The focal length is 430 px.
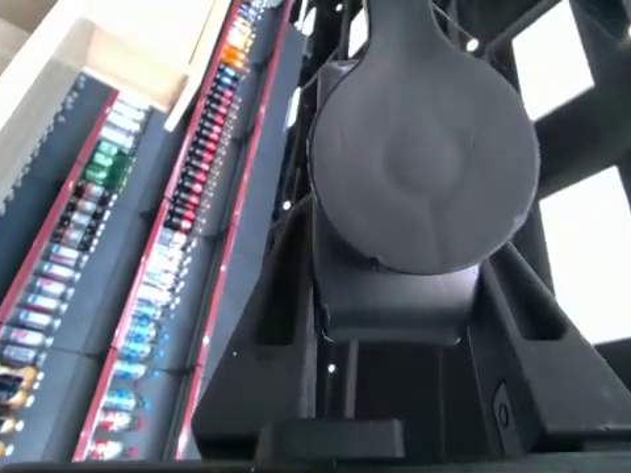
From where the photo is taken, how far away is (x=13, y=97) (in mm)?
463

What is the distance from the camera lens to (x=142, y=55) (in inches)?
29.37

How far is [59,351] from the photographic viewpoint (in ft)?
7.637

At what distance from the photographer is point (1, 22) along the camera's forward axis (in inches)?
27.01

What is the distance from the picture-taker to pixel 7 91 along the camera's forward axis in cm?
46.0

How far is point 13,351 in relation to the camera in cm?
218.9
